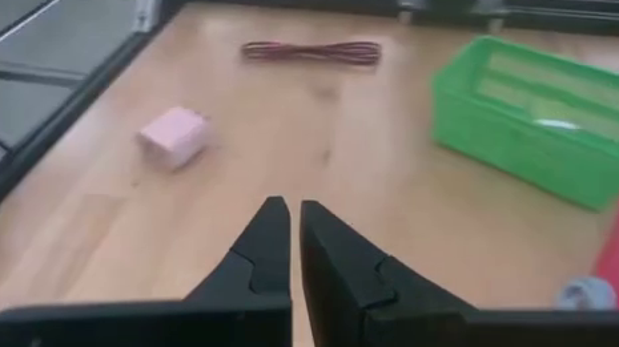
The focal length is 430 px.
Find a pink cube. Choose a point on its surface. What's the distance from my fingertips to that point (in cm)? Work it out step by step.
Where the fingertips would meet: pixel (307, 228), depth ≈ 10.9 cm
Pink cube: pixel (173, 137), depth ≈ 33.0 cm
Forward = object depth - fingertip depth = 33.0 - 10.9 = 22.1 cm
Right of the fingertips ≈ -8.0 cm
Down from the fingertips ≈ -3.2 cm
Straight-line distance = sqrt(forward^2 + right^2 + down^2) = sqrt(22.1^2 + (-8.0)^2 + (-3.2)^2) = 23.7 cm
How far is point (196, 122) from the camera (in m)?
0.344
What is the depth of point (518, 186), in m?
0.324
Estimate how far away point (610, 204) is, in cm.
30.7
